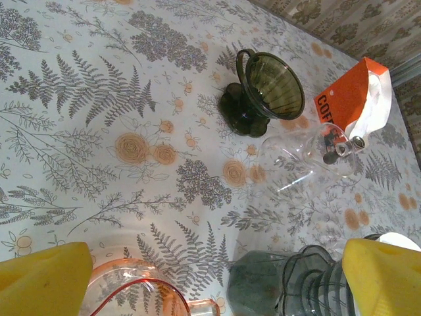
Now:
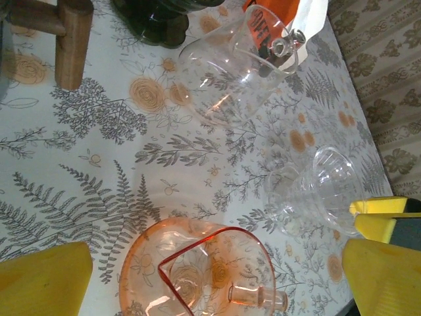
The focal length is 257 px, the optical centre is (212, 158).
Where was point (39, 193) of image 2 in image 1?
[162, 238]
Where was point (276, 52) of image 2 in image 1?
[339, 152]
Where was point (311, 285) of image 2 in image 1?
out of view
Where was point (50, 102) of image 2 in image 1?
[175, 177]
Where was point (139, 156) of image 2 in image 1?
[224, 220]
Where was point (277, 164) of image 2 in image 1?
[330, 239]
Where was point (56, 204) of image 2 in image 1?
[170, 248]
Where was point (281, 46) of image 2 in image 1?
[343, 148]
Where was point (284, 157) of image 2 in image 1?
[337, 233]
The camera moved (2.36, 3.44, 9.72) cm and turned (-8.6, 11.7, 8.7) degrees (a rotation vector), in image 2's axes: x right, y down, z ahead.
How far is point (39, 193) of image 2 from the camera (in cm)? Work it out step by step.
In image 1: (162, 238)
Lens distortion: small
Corrected for the turn = (162, 238) rotated by (8.6, -11.7, -8.7) degrees = (118, 211)
Disparity in x = 118 - 39 = 79 px
Pixels from centre = 118 - 212 = -94 px
Depth = (focal length * move right - pixels from centre * move ahead) / disparity = (257 * 2.36 - (-94) * 9.72) / 79 = (606.52 - (-913.68)) / 79 = 1520.2 / 79 = 19.2 cm
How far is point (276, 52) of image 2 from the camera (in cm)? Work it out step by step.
In image 1: (339, 152)
Lens distortion: small
Corrected for the turn = (339, 152) rotated by (8.6, -11.7, -8.7) degrees = (276, 100)
Disparity in y = 100 - 52 = 48 px
Pixels from centre = 100 - 158 = -58 px
Depth = (focal length * move down - pixels from centre * move ahead) / disparity = (257 * 3.44 - (-58) * 9.72) / 48 = (884.08 - (-563.76)) / 48 = 1447.84 / 48 = 30.2 cm
